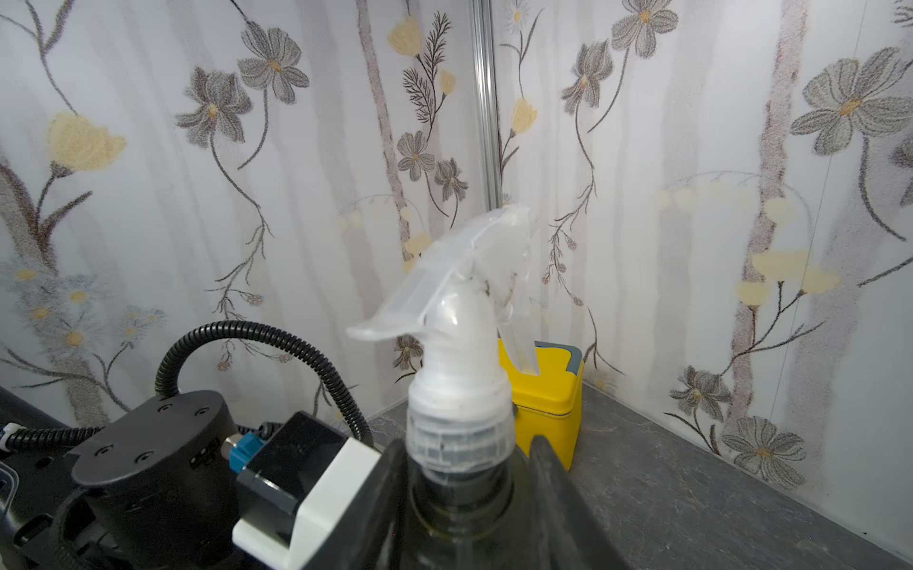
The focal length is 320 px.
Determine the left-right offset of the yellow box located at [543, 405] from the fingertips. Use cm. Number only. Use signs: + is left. -12.2
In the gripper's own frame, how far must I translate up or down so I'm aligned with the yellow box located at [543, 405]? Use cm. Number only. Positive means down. 30.3
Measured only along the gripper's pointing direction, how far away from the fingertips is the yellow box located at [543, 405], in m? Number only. 0.305
